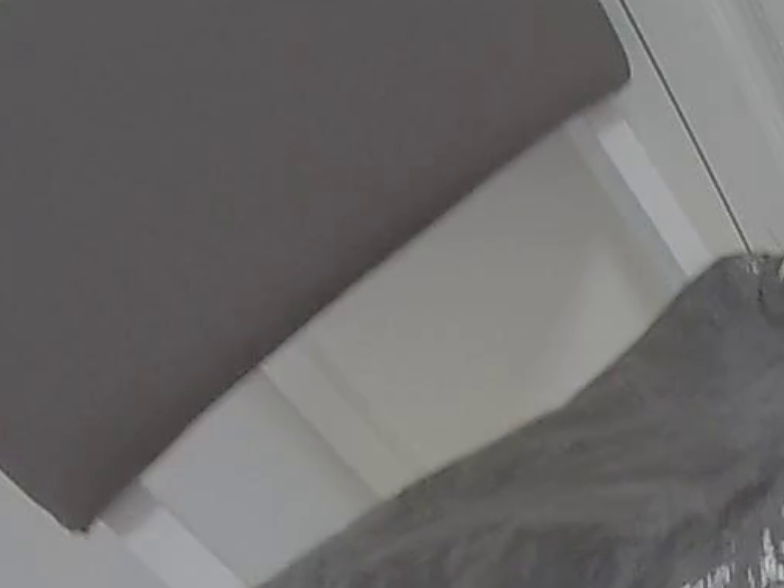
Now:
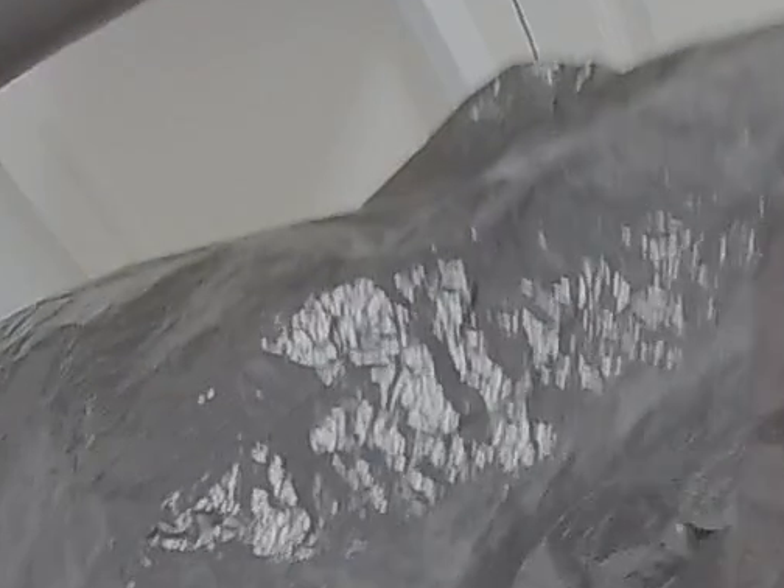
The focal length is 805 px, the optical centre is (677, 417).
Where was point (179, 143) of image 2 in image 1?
[415, 332]
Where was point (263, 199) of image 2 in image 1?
[495, 377]
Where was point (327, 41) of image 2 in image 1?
[548, 238]
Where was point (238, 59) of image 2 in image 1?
[467, 258]
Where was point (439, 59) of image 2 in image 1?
[655, 249]
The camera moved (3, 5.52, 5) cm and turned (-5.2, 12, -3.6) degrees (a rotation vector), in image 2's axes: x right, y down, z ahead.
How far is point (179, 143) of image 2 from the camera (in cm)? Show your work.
In image 1: (415, 332)
Lens distortion: too large to triangulate
Depth by eye ≈ 48.7 cm
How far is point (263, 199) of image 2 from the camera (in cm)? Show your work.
In image 1: (495, 377)
Lens distortion: too large to triangulate
Depth by eye ≈ 52.5 cm
